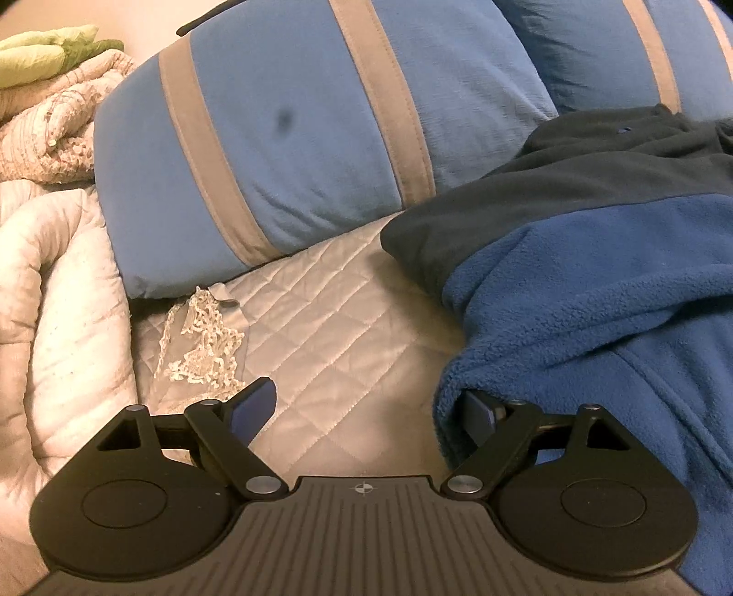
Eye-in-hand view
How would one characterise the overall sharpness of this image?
Generally clear, slightly soft
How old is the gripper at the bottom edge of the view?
The age of the gripper cannot be determined from the photo.
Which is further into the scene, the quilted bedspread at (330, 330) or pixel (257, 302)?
Pixel (257, 302).
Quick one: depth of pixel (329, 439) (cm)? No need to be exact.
It's 18 cm away.
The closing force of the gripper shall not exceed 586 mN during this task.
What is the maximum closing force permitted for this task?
586 mN
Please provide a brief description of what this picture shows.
A black two-fingered gripper is positioned before a blue and dark grey fleece item lying on a pale quilted surface, with blue cushions bearing beige stripes behind it and bulky pale bedding at the left.
